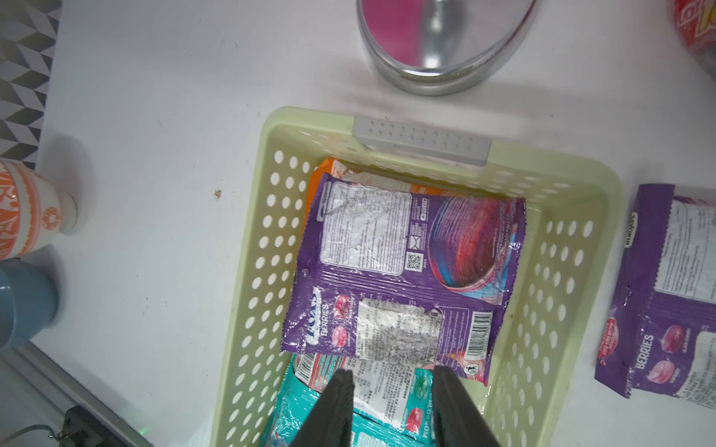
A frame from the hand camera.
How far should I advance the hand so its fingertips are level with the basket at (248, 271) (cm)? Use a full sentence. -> The axial distance from the jaws to the basket at (248, 271) is 8.5 cm.
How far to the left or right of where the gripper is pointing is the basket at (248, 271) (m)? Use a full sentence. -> To be in line with the basket at (248, 271), the fingertips should slide 0.092 m left.
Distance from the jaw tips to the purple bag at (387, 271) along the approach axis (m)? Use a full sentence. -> Measured along the approach axis, the fingertips are short of the purple bag at (387, 271) by 0.097 m.
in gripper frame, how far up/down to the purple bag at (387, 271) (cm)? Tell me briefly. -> The gripper should go 2.2 cm down.
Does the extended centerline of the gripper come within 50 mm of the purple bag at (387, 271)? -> yes
